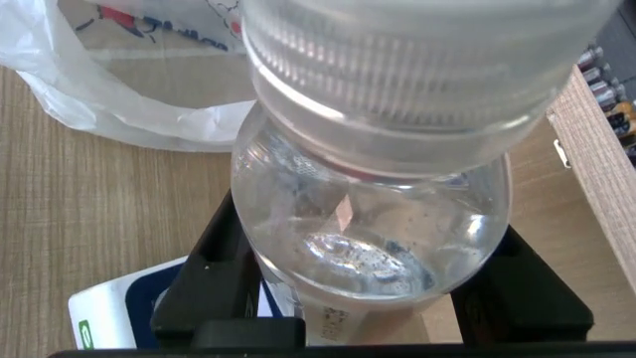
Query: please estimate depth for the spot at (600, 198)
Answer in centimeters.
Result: 19.1
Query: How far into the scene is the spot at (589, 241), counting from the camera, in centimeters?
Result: 20.1
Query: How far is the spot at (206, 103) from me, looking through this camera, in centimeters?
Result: 31.9
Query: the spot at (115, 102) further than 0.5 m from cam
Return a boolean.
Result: False
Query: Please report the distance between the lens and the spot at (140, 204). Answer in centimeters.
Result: 24.6
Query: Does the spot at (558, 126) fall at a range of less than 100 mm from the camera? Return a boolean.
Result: False
